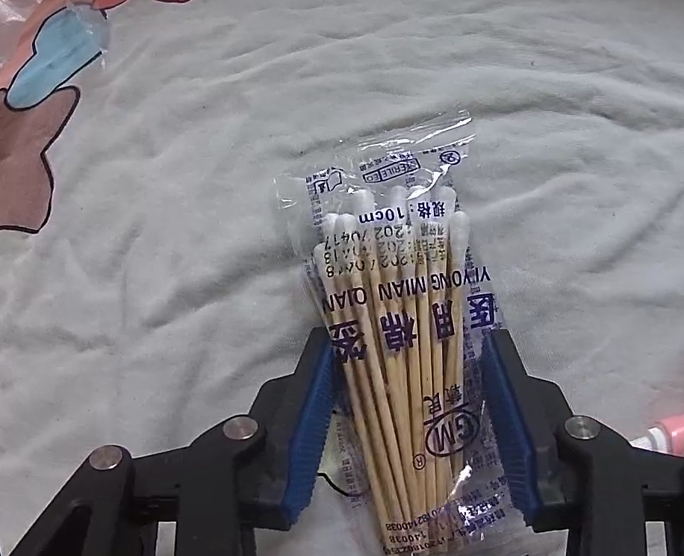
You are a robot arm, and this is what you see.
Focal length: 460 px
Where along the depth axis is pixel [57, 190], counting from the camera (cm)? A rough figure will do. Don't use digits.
Fifteen centimetres
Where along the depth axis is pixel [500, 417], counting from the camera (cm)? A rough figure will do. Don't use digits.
Nine centimetres
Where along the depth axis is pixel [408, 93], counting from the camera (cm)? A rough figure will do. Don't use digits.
Fifteen centimetres
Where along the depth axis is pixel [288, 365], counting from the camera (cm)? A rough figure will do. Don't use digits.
Thirteen centimetres
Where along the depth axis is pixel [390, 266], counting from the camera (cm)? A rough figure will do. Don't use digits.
Twelve centimetres
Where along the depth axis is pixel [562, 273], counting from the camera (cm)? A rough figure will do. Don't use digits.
Thirteen centimetres
